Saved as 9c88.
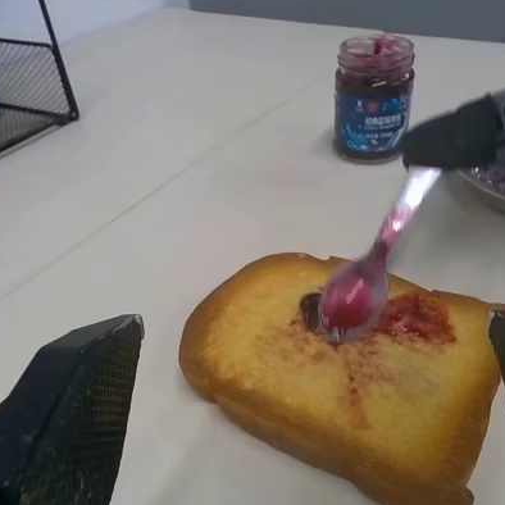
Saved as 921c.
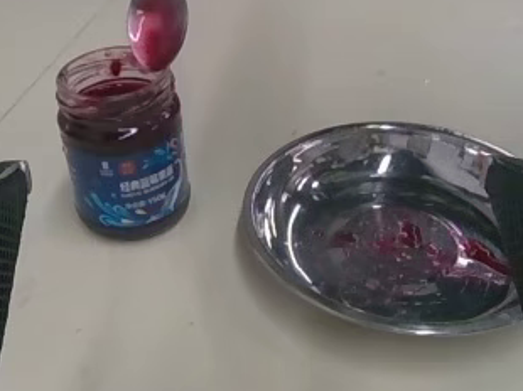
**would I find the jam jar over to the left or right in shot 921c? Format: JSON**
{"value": "left"}

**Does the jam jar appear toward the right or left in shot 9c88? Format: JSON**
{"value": "right"}

